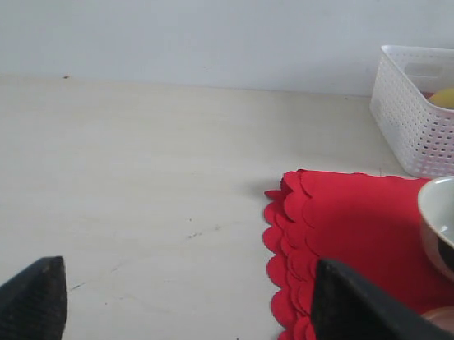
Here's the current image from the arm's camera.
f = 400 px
How far left or right should I steer the arm to line up with the white perforated basket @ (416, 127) in meters? Reply in plain English.
=> Roughly 0.231 metres to the right for the white perforated basket.
Figure out the distance from the fingertips to the red cloth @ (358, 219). (Unit: meters) Reply in plain English.
=> 0.294 metres away.
Do we move right or left to line up with the bowl @ (436, 195)? Reply in plain English.
=> Right, judging by the image.
Determine the axial distance between the fingertips and the white perforated basket. (Unit: meters) Reply in plain English.
=> That'd be 0.309 metres.
